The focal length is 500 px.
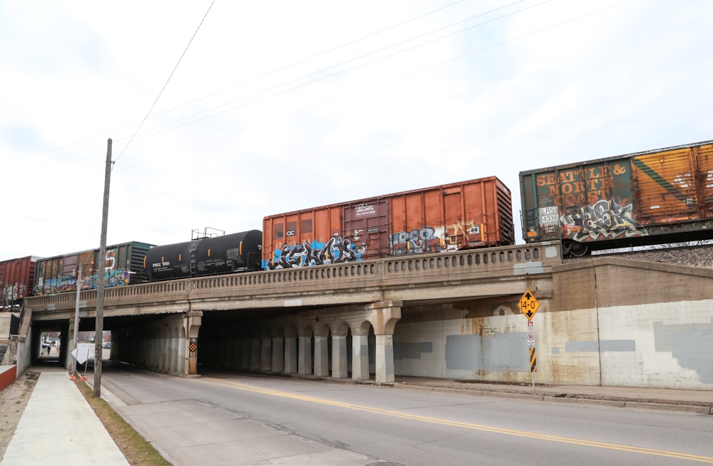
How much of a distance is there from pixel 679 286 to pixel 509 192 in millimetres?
9595

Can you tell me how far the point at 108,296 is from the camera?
34031mm

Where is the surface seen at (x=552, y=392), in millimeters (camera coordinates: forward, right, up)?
(14500, 5742, -4648)

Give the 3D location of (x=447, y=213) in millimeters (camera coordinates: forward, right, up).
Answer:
(21875, 4009, 880)

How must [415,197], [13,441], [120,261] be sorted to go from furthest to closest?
[120,261], [415,197], [13,441]

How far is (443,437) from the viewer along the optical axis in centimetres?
920

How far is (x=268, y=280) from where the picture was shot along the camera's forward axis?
25062 mm

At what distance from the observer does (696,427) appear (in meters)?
9.33

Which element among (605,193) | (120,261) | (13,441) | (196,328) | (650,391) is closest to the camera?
(13,441)

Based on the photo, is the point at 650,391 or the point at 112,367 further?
the point at 112,367

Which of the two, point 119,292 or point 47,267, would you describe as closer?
point 119,292

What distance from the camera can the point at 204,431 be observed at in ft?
35.3

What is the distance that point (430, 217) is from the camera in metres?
22.4

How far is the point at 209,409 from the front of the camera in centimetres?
1411

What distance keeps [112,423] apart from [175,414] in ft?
5.86

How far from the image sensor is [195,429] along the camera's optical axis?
11.1m

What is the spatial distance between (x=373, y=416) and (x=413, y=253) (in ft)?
37.7

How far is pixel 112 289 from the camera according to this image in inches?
1331

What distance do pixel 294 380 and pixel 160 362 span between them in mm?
14321

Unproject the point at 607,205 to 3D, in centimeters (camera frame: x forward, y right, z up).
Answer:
(1823, 924, 100)

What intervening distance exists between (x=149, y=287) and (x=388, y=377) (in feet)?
59.4

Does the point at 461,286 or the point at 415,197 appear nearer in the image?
the point at 461,286

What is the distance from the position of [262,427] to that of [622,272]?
12291 mm
